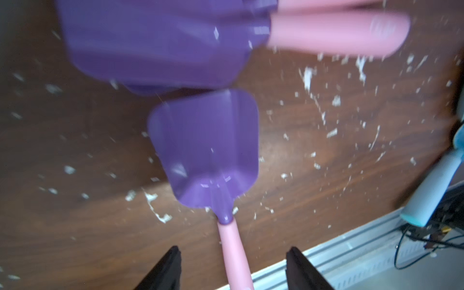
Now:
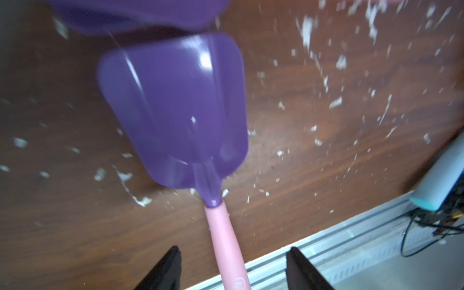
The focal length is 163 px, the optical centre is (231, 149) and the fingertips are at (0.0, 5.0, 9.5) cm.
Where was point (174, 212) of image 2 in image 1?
[190, 228]
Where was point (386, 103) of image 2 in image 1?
[375, 132]
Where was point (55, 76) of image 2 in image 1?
[104, 117]
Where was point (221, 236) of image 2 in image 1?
[232, 249]
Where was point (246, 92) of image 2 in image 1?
[258, 129]
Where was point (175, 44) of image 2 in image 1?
[204, 98]
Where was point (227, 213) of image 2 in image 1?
[237, 228]
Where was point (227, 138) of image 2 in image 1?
[240, 165]
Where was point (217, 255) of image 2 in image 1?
[227, 266]
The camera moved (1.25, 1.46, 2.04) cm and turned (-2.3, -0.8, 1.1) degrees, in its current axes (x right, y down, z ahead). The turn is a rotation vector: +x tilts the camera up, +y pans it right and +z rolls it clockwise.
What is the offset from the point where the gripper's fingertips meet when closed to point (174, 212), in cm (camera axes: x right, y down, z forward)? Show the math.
In image 1: (190, 228)
Lens distortion: small
Corrected for the turn = (190, 228) rotated by (2.3, 0.8, -1.1) degrees = (195, 221)
Shift in x = 195 − 174 = 21 px
Pixels from centre = 195 − 231 = -36 px
Depth = (focal length × move right − pixels from centre × move ahead) ÷ shift = (163 × 1.25 − (-36) × 2.04) ÷ 21 = (203.75 − (-73.44)) ÷ 21 = 277.19 ÷ 21 = 13.2 cm
Right of the camera ≈ -4.6 cm
Down from the camera ≈ 4.8 cm
From the fingertips = (right, down, depth) − fingertips = (-4.6, 4.8, 13.2) − (0.0, 5.0, 9.5) = (-4.6, -0.2, 3.7) cm
Between the fingers? no
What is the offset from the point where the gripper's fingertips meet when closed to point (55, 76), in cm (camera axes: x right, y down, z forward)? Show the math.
In image 1: (104, 117)
Lens distortion: small
Corrected for the turn = (104, 117) rotated by (2.3, 0.8, -1.1) degrees = (106, 113)
Shift in x = 106 − 55 = 51 px
Pixels from centre = 106 − 231 = -125 px
Depth = (focal length × move right − pixels from centre × move ahead) ÷ shift = (163 × 1.25 − (-125) × 2.04) ÷ 51 = (203.75 − (-255)) ÷ 51 = 458.75 ÷ 51 = 9.0 cm
Right of the camera ≈ -9.8 cm
Down from the camera ≈ -3.8 cm
From the fingertips = (right, down, depth) − fingertips = (-9.8, -3.8, 9.0) − (0.0, 5.0, 9.5) = (-9.8, -8.8, -0.5) cm
Between the fingers? no
